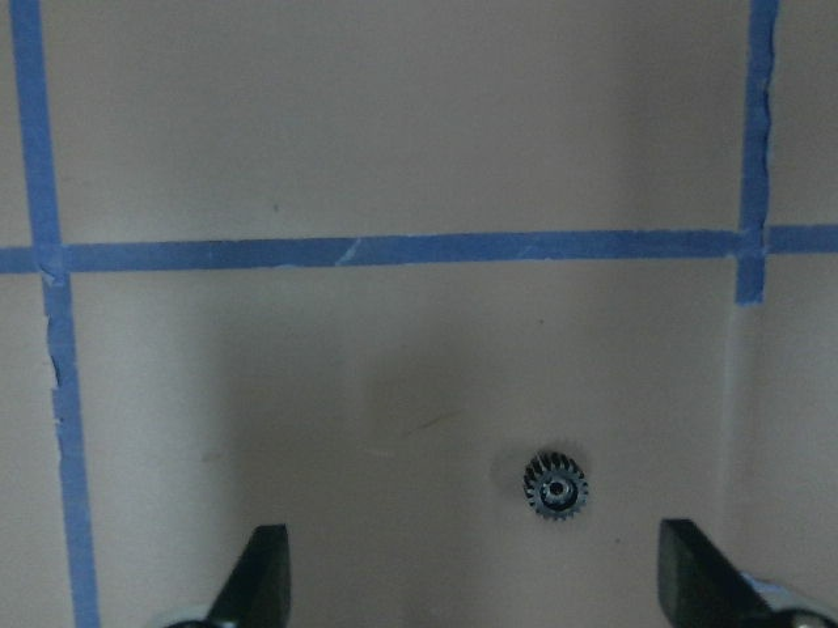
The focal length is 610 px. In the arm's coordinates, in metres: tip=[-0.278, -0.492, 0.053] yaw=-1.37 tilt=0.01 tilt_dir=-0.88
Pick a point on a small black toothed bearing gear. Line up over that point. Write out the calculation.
Small black toothed bearing gear: pixel (554, 478)
Going straight down, the gripper lands at: (456, 457)
Gap right in the image ≈ 0.034 m
Gap up in the image ≈ -0.007 m
Image right, in the arm's axes = (cos(yaw), sin(yaw)) = (cos(-1.37), sin(-1.37)) = (0.199, -0.980)
Image up, in the arm's axes = (-sin(yaw), cos(yaw)) = (0.980, 0.199)
Move = gap right × image right + gap up × image up = 0.034 × (0.199, -0.980) + (-0.007) × (0.980, 0.199) = (0.000, -0.035) m
New position = tip + move = (-0.278, -0.492) + (0.000, -0.035) = (-0.278, -0.527) m
Distance to move = √(0.000² + (-0.035)²) = 0.035 m
Lined up to begin with (within 0.02 m)? 0.035 ≥ 0.02, so no
